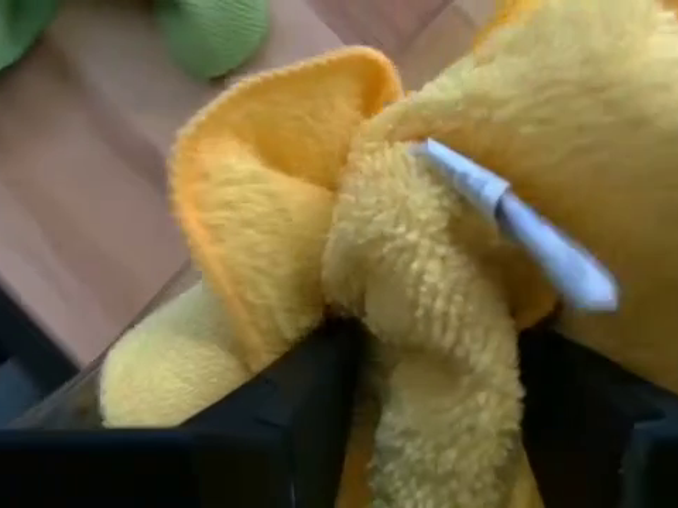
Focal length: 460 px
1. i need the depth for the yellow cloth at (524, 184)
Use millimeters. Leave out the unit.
76
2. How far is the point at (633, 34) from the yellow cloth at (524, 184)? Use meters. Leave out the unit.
0.029
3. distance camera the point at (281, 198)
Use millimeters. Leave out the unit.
95
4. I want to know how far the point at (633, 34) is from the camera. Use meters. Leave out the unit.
0.069
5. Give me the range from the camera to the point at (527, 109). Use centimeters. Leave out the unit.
7.4
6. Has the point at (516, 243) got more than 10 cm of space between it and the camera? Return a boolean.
false
